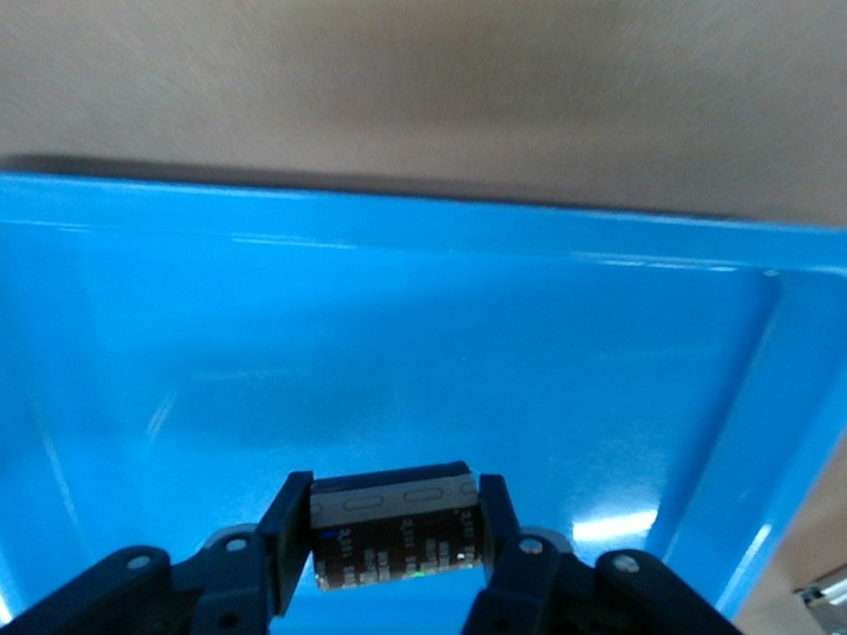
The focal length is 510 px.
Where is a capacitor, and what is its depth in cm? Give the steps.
Pixel: (399, 523)
Endpoints: (311, 536), (481, 515)
Apparent size = √((481 - 311)² + (536 - 515)²) = 171 px
True size ≈ 4.6 cm
Depth = focal length × true size / apparent size = 510 × 4.6 / 171 = 13.7 cm
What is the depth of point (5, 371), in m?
0.182
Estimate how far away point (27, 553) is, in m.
0.208
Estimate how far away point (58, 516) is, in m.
0.216
